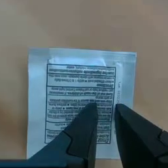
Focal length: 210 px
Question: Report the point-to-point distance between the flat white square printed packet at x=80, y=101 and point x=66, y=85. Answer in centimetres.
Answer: 1.0 centimetres

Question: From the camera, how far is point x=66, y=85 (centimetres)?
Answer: 10.3 centimetres

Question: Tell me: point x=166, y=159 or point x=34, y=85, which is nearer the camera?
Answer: point x=166, y=159

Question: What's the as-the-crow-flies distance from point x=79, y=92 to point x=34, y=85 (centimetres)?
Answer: 2.2 centimetres

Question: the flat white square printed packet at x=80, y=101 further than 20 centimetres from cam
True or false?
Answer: false

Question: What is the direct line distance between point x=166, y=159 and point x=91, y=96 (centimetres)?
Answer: 5.4 centimetres

